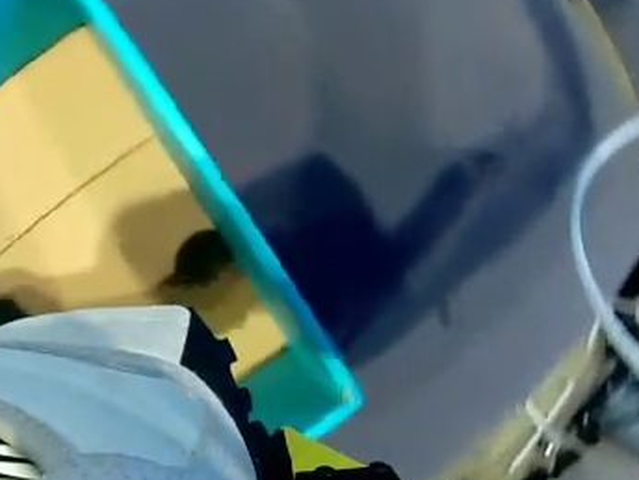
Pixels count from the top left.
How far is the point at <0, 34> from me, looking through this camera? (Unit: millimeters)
It's roughly 209 millimeters from the lens.
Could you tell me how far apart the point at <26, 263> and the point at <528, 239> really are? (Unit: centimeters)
roughly 50.5 centimeters
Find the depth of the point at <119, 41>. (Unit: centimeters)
The point at <119, 41> sits about 16.9 centimeters away.
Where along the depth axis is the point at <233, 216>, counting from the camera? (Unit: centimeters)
Its depth is about 18.3 centimeters.
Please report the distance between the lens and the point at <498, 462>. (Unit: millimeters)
Its depth is about 1347 millimeters.
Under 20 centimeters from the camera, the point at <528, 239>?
No
